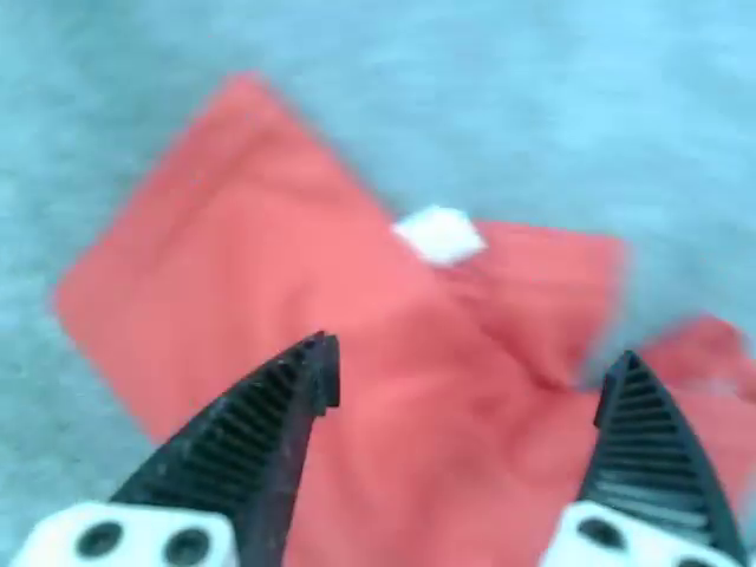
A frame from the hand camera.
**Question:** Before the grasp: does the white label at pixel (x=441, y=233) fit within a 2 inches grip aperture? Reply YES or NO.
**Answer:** YES

